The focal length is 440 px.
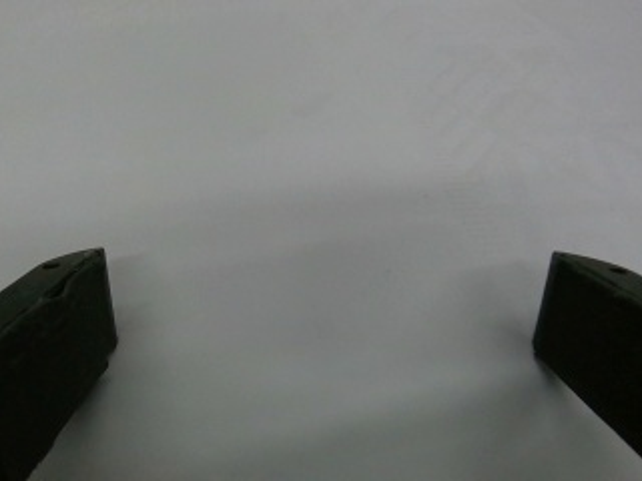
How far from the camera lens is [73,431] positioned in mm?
95

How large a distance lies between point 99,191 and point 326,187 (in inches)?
2.62

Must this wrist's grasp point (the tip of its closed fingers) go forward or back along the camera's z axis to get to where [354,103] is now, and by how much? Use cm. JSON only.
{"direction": "forward", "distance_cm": 2.9}

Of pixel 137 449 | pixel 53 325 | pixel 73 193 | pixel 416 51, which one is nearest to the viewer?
pixel 53 325

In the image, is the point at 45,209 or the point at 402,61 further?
the point at 402,61

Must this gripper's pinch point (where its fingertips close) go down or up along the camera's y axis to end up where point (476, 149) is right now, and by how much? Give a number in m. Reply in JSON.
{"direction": "up", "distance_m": 0.036}

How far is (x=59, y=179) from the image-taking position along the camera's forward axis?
4.84 inches

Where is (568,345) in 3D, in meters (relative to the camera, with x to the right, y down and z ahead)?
(0.046, 0.020, 0.086)

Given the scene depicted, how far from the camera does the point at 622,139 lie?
144mm

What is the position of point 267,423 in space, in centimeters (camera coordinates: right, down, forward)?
(-1.2, 4.2, 10.0)

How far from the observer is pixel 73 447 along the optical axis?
3.69 inches

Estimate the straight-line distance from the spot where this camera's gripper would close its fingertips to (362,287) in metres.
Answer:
0.01

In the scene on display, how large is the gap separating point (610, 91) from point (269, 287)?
13.1 centimetres

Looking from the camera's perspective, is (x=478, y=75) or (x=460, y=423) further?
(x=478, y=75)

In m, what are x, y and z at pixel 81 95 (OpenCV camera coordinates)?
(-0.079, -0.048, 0.137)

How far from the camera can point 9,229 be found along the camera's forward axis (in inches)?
4.53

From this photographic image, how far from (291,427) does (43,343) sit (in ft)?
0.19

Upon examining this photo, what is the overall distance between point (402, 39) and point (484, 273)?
3.53 inches

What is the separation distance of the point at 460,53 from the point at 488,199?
59 millimetres

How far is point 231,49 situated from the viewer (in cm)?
15.0

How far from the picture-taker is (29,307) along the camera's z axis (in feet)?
0.20

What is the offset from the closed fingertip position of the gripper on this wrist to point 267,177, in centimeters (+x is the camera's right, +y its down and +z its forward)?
(-1.5, -2.6, 1.5)

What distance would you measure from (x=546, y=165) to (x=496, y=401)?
73 mm

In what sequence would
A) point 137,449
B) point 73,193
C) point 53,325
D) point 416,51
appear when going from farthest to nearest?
point 416,51
point 73,193
point 137,449
point 53,325

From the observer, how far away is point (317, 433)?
10.0cm

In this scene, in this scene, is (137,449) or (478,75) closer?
(137,449)

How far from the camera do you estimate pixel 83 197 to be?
4.76 inches
